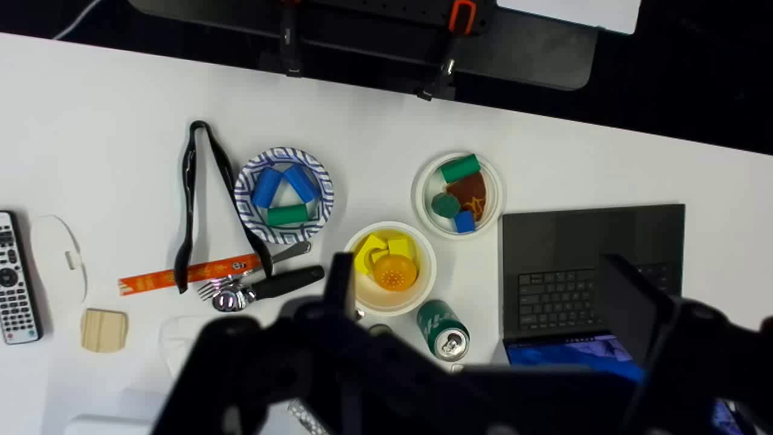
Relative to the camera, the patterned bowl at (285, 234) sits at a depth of 69.7 cm.
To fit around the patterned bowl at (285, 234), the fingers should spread 14.8 cm.
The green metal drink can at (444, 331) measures 5.9 cm across.
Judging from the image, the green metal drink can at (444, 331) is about 10.9 cm long.
